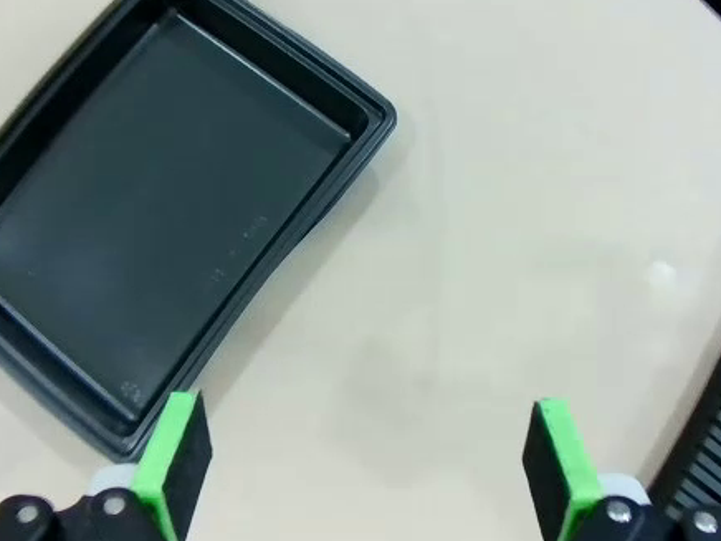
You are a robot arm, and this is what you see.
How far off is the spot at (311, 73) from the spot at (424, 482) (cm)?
19.3
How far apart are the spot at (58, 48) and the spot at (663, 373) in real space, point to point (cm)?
36.1
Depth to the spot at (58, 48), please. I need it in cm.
25.9
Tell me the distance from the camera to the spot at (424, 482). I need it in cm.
26.3
